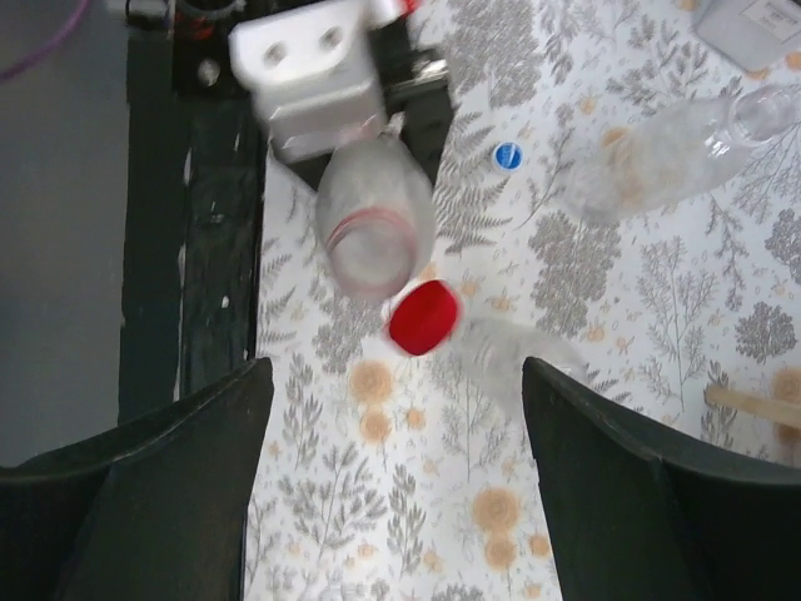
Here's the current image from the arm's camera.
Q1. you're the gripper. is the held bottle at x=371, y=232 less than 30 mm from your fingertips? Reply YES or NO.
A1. NO.

